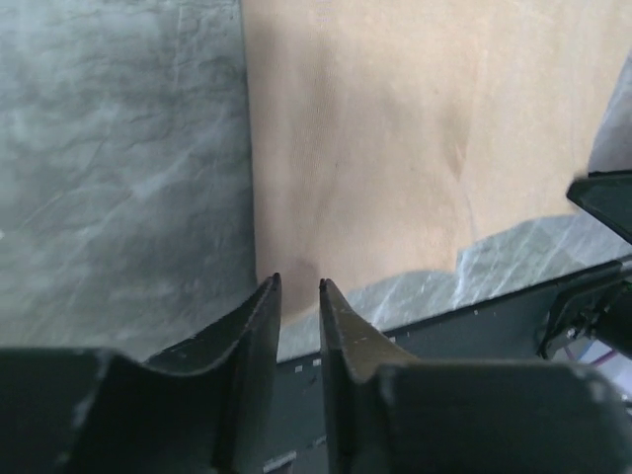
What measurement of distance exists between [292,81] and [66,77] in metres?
0.065

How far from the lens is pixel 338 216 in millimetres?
167

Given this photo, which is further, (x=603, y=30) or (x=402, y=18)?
(x=603, y=30)

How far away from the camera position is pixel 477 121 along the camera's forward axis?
0.185m

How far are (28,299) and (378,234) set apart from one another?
138 mm

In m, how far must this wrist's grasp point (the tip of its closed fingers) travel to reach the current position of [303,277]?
0.023

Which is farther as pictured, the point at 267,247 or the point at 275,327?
the point at 267,247

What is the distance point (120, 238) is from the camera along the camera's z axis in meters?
0.125

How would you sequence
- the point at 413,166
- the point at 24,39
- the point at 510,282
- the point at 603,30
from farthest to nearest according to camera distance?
1. the point at 510,282
2. the point at 603,30
3. the point at 413,166
4. the point at 24,39

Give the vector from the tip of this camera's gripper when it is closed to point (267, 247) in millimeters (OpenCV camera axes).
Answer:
(-13, -15, 5)

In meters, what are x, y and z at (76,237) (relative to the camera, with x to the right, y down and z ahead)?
(-0.073, -0.001, 0.118)

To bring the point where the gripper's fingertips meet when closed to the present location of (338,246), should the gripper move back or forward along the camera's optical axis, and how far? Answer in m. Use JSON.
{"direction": "forward", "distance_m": 0.025}

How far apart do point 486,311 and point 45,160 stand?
0.273 m

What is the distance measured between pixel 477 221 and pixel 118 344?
191mm

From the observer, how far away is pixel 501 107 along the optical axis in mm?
189

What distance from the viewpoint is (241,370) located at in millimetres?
69

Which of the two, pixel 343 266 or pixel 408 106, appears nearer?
pixel 408 106

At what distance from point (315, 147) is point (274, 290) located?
56 mm

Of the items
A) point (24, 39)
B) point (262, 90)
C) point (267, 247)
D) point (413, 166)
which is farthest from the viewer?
point (413, 166)

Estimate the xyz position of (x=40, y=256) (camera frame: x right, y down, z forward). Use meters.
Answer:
(-0.082, 0.005, 0.115)

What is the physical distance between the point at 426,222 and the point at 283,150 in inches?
3.63

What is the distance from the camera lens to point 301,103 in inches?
5.31

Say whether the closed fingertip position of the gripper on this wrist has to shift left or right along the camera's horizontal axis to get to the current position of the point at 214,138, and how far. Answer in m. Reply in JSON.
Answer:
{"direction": "left", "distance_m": 0.027}

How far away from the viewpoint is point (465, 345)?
28.4cm

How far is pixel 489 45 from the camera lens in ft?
0.547

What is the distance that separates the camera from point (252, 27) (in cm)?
11.6

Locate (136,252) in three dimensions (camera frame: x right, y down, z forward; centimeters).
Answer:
(-6.0, 0.4, 12.9)
